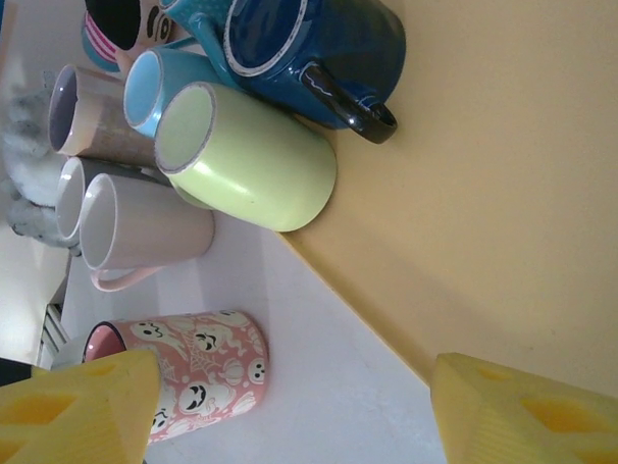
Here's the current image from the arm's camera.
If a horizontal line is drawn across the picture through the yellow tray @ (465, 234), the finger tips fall below it.
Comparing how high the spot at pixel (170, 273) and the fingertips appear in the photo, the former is higher.
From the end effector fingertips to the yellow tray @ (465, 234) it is 163mm.
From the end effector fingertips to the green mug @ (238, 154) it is 158mm.
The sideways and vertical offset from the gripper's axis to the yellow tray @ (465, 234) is 95mm to the right and 31mm down.
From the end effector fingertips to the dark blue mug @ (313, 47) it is 176mm.
